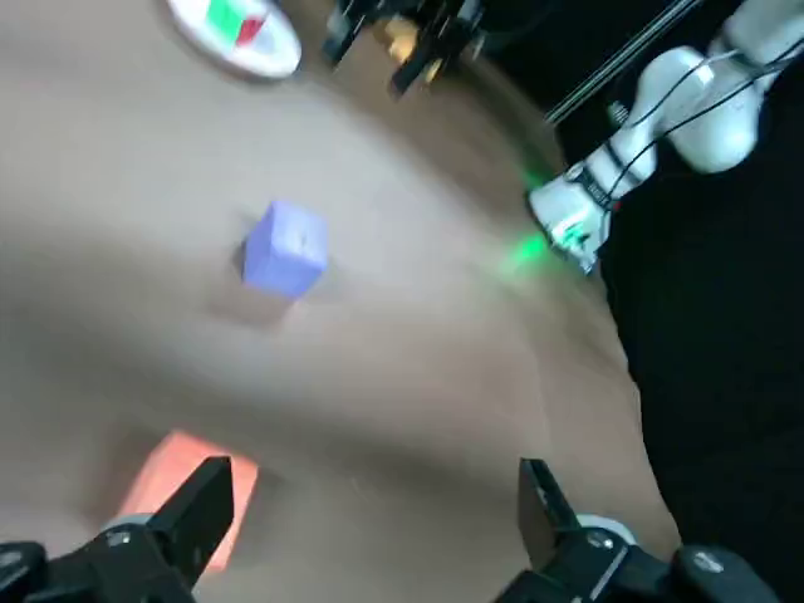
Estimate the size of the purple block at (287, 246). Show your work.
Actual size ≈ 9.0 cm
Endpoints: (272, 293), (301, 208)
Apparent size = √((301 - 272)² + (293 - 208)²) = 90 px
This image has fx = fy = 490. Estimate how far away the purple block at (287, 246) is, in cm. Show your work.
Distance from the camera = focal length · actual size / apparent size = 490 · 9.0 / 90 = 49.0 cm
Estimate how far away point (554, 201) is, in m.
1.033
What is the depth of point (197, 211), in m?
0.481
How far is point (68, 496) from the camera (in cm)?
30.4
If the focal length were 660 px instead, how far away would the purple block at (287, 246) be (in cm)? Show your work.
Distance from the camera = focal length · actual size / apparent size = 660 · 9.0 / 90 = 66.0 cm
